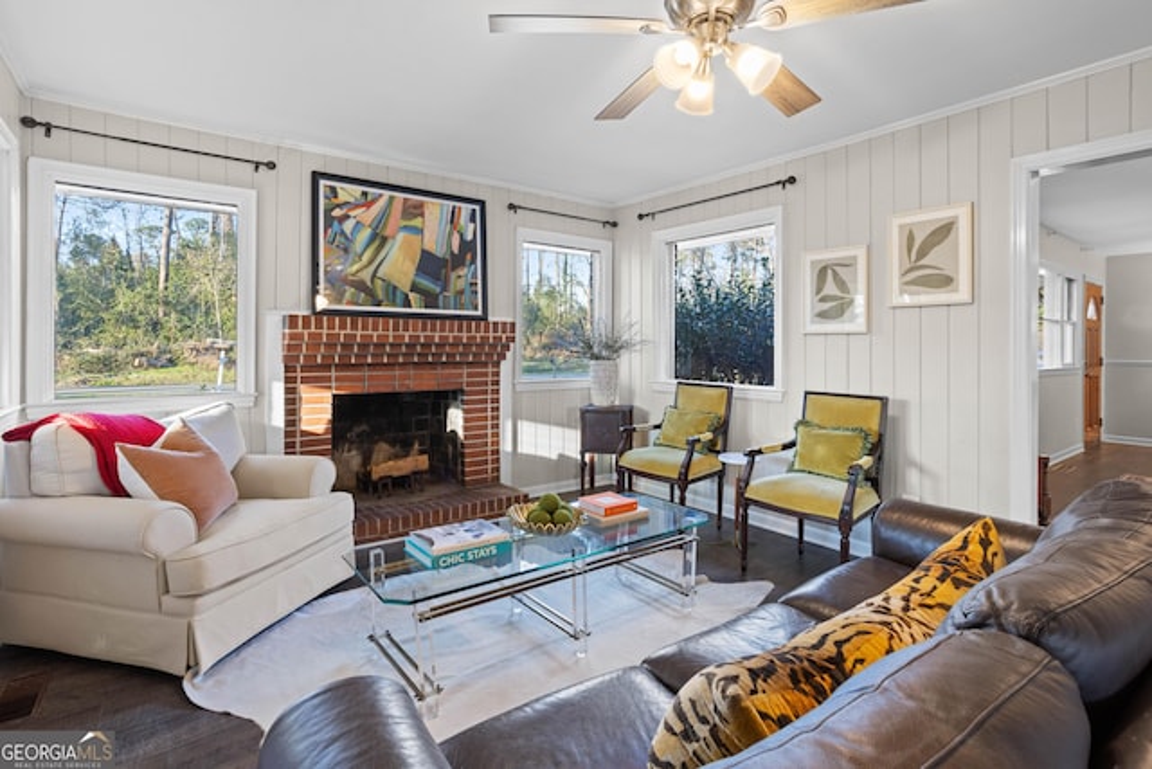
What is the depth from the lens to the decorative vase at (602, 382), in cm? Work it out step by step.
Edge pixels: (603, 359), (604, 406)
True size across the line of sight ≈ 37.2 cm
Apparent size = √((604 - 603)² + (406 - 359)²) = 47 px
Focal length ≈ 600 px
Depth = focal length × true size / apparent size = 600 × 37.2 / 47 = 474.9 cm
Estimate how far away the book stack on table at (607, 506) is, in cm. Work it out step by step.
Edge pixels: (583, 517), (645, 507)
True size across the line of sight ≈ 29.4 cm
Apparent size = √((645 - 583)² + (517 - 507)²) = 63 px
Depth = focal length × true size / apparent size = 600 × 29.4 / 63 = 280.0 cm
